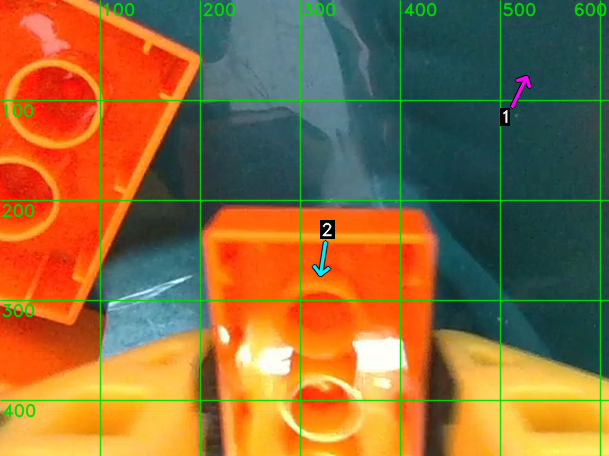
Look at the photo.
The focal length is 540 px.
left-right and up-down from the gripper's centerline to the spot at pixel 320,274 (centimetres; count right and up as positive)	(-0.1, 2.2)
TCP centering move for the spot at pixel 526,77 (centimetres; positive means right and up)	(2.7, 5.0)
